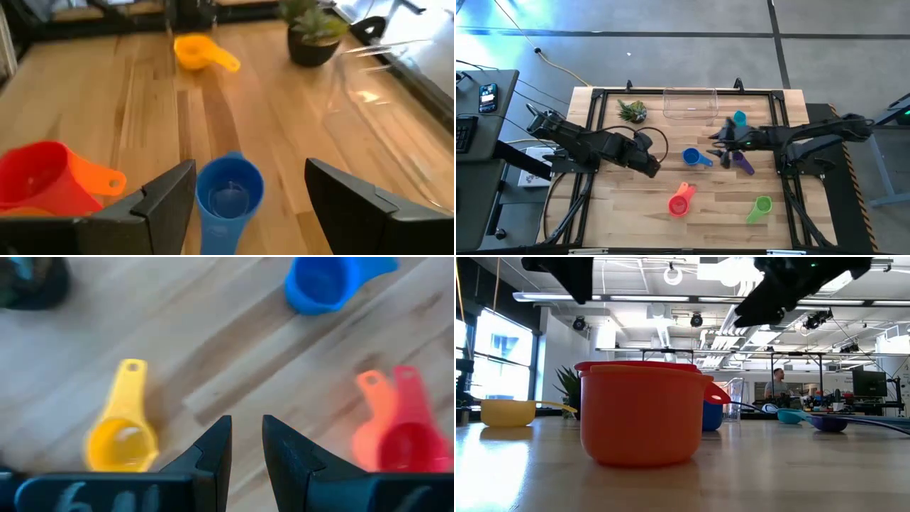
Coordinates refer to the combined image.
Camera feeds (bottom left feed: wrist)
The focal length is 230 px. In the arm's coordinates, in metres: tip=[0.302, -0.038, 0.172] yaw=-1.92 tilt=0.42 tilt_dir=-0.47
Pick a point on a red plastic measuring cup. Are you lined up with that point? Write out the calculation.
Red plastic measuring cup: pixel (405, 443)
Going straight down, the gripper lands at: (229, 411)
Gap right in the image ≈ 0.209 m
Gap up in the image ≈ -0.038 m
Image right, in the arm's axes = (cos(yaw), sin(yaw)) = (cos(-1.92), sin(-1.92)) = (-0.342, -0.940)
Image up, in the arm's axes = (-sin(yaw), cos(yaw)) = (0.940, -0.342)
Move = gap right · image right + gap up · image up = 0.209 · (-0.342, -0.940) + (-0.038) · (0.940, -0.342) = (-0.107, -0.183) m
New position = tip + move = (0.302, -0.038) + (-0.107, -0.183) = (0.195, -0.221) m
Distance to move = √((-0.107)² + (-0.183)²) = 0.212 m
Lined up (within 0.02 m)? 0.212 ≥ 0.02, so no
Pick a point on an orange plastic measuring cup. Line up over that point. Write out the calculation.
Orange plastic measuring cup: pixel (369, 434)
Going straight down, the gripper lands at: (229, 411)
Gap right in the image ≈ 0.166 m
Gap up in the image ≈ -0.026 m
Image right, in the arm's axes = (cos(yaw), sin(yaw)) = (cos(-1.92), sin(-1.92)) = (-0.342, -0.940)
Image up, in the arm's axes = (-sin(yaw), cos(yaw)) = (0.940, -0.342)
Move = gap right · image right + gap up · image up = 0.166 · (-0.342, -0.940) + (-0.026) · (0.940, -0.342) = (-0.081, -0.147) m
New position = tip + move = (0.302, -0.038) + (-0.081, -0.147) = (0.221, -0.185) m
Distance to move = √((-0.081)² + (-0.147)²) = 0.168 m
Already lined up (within 0.02 m)? 0.168 ≥ 0.02, so no
